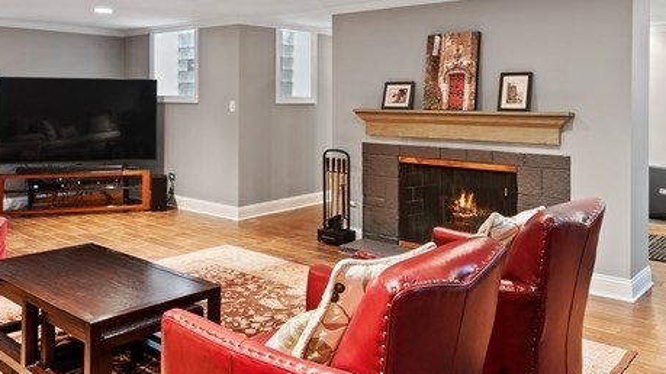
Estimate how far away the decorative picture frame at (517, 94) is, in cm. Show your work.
Endpoints: (515, 71), (515, 111)
Real span: about 28.9 cm
Apparent span = 111 - 71 = 40 px
Focal length: about 580 px
Depth = focal length * real span / apparent span = 580 * 28.9 / 40 = 419.1 cm
